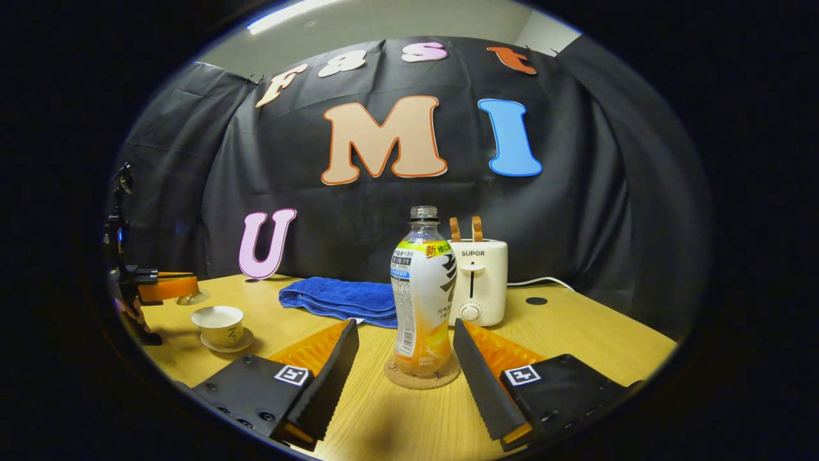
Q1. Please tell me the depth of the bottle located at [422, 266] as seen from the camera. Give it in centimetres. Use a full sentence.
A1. From the lens, the bottle located at [422, 266] is about 13.8 cm away.

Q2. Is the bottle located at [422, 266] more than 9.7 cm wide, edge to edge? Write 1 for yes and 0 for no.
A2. 0

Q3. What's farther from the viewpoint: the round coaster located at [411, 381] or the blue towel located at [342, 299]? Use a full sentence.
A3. For the round coaster located at [411, 381] versus the blue towel located at [342, 299], the deeper object is the blue towel.

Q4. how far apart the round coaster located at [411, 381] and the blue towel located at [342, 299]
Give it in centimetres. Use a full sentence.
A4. Measured point to point, the round coaster located at [411, 381] and the blue towel located at [342, 299] are 22.4 cm apart.

